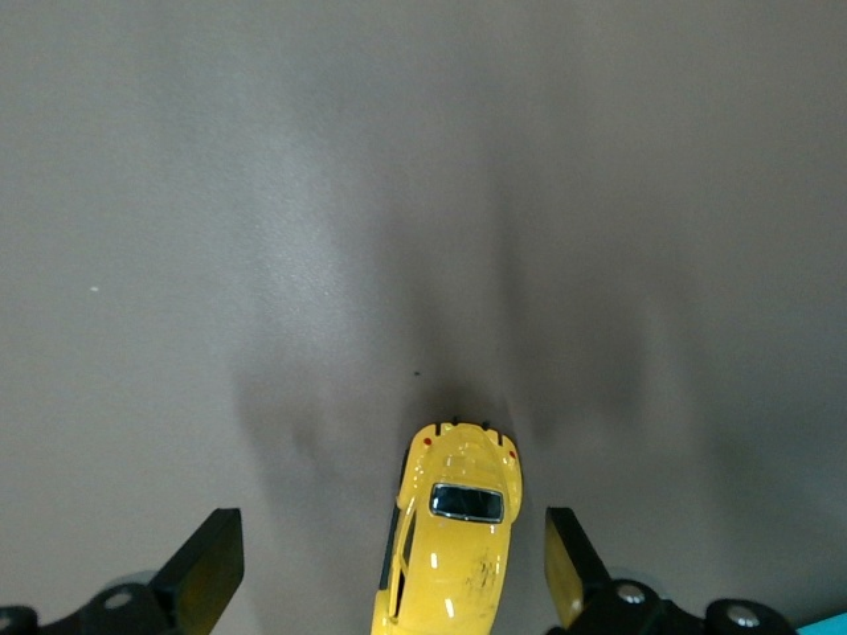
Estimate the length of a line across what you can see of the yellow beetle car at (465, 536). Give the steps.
Actual size ≈ 4.2 cm
Edges: (392, 521), (509, 545)
Size in pixels = √((509 − 392)² + (545 − 521)²) = 119 px
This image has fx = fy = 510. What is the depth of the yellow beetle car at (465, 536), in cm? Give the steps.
Distance from the camera = focal length × actual size ÷ size in pixels = 510 × 4.2 ÷ 119 = 18.0 cm
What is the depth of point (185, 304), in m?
0.190
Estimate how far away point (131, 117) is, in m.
0.181
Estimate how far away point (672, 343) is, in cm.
20.1
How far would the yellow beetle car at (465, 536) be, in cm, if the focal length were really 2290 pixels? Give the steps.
Distance from the camera = focal length × actual size ÷ size in pixels = 2290 × 4.2 ÷ 119 = 80.8 cm
